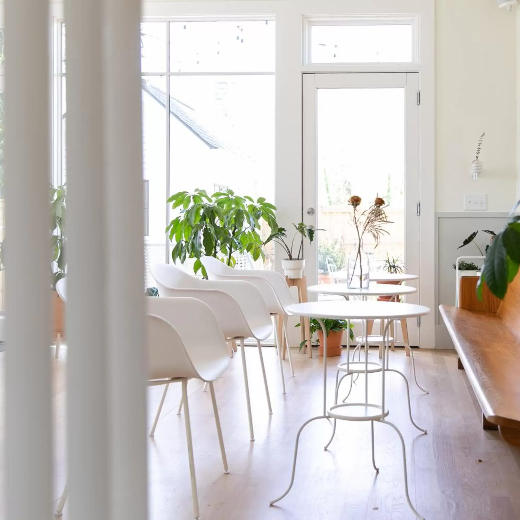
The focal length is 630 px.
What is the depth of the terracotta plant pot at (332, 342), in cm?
492.6
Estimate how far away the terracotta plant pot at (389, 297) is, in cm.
520.7
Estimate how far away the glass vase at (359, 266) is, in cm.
349.8
